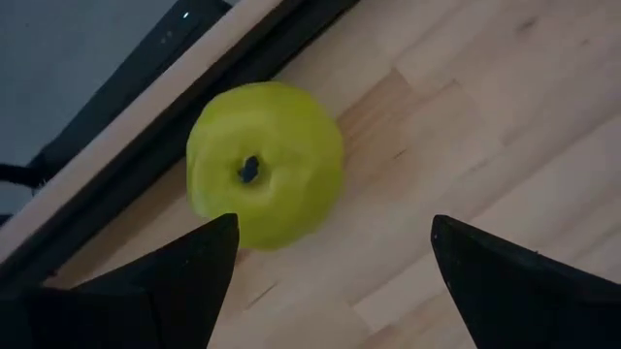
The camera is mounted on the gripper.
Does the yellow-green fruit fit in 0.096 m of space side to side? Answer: yes
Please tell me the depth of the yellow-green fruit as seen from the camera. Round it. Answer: approximately 0.11 m
